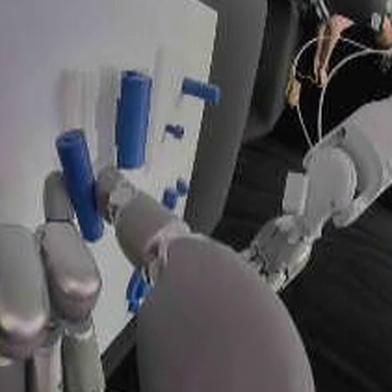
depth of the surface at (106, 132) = 20.0cm
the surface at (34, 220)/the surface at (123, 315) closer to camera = the surface at (34, 220)
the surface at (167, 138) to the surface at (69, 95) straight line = 16.4cm
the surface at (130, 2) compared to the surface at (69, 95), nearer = the surface at (69, 95)
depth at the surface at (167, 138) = 31.0cm
